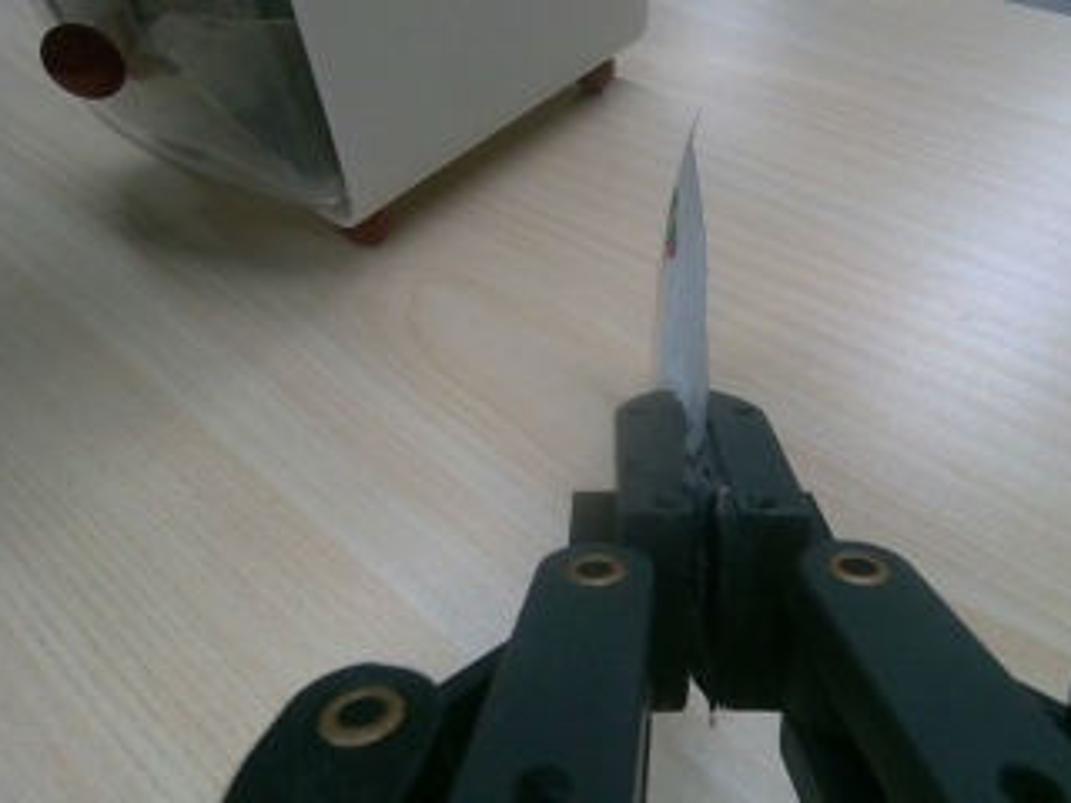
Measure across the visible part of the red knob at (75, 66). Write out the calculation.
Real size ≈ 1.7 cm
Endpoints: (56, 82), (108, 41)
Apparent size = √((108 - 56)² + (82 - 41)²) = 66 px
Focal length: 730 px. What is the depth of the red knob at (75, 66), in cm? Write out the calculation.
Depth = focal length · real size / apparent size = 730 · 1.7 / 66 = 18.8 cm
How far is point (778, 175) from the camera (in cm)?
24.9
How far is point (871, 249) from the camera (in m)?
0.222
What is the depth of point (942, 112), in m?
0.281
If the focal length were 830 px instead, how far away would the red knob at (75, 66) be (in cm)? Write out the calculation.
Depth = focal length · real size / apparent size = 830 · 1.7 / 66 = 21.4 cm
